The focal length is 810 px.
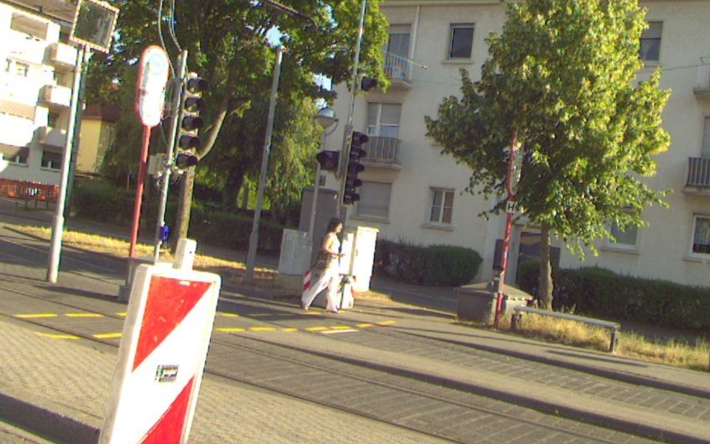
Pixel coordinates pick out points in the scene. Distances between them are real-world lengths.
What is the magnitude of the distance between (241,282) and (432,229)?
44.2 ft

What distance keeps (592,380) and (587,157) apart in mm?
4593

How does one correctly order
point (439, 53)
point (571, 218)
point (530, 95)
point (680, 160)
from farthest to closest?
point (439, 53) → point (680, 160) → point (571, 218) → point (530, 95)

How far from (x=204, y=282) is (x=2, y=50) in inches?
1688

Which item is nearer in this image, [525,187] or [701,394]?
[701,394]

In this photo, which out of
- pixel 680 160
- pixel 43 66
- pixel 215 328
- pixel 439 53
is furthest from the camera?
pixel 43 66

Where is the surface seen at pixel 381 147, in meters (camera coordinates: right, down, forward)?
(0.99, -2.63, 29.65)

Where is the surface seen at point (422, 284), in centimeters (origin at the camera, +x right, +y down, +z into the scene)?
(210, 185, 2492)

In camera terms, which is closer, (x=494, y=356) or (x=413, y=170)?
(x=494, y=356)

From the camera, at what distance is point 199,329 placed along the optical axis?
10.4 metres

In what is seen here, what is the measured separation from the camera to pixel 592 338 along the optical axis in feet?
47.9

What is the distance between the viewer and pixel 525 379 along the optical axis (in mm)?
10560

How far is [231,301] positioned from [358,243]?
15.0 ft

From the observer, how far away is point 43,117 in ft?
182

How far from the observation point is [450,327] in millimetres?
14587

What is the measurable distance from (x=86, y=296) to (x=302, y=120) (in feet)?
110

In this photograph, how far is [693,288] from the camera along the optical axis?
24.6m

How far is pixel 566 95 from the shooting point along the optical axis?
13.6 meters

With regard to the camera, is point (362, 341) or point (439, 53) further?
point (439, 53)

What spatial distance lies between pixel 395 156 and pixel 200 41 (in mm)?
11899

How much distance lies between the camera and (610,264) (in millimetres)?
25917

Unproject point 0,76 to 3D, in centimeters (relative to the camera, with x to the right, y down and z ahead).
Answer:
(-2291, -905, 5258)

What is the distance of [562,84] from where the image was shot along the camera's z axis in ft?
43.8
